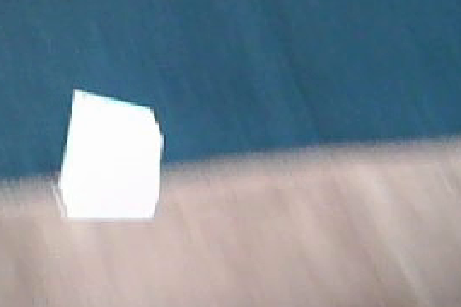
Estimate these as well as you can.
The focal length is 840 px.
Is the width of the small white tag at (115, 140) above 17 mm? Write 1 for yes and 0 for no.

1

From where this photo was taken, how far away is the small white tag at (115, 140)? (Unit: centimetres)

26.5 cm.

